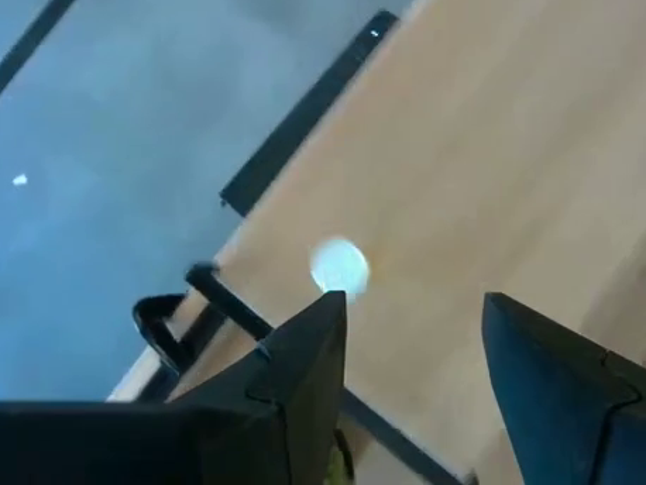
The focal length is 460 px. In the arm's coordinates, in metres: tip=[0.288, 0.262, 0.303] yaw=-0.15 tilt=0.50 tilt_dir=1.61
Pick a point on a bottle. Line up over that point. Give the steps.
Bottle: at (339, 265)
Where the gripper would land: (428, 305)
Error right in the picture ≈ -0.042 m
Error up in the picture ≈ 0.020 m
Picture right, in the arm's axes = (cos(yaw), sin(yaw)) = (cos(-0.15), sin(-0.15)) = (0.989, -0.149)
Picture up, in the arm's axes = (-sin(yaw), cos(yaw)) = (0.149, 0.989)
Move = error right · picture right + error up · picture up = -0.042 · (0.989, -0.149) + 0.020 · (0.149, 0.989) = (-0.039, 0.026) m
New position = tip + move = (0.288, 0.262) + (-0.039, 0.026) = (0.249, 0.288) m
Distance to move = √((-0.039)² + 0.026²) = 0.047 m
Lined up already (within 0.02 m)? 0.047 ≥ 0.02, so no
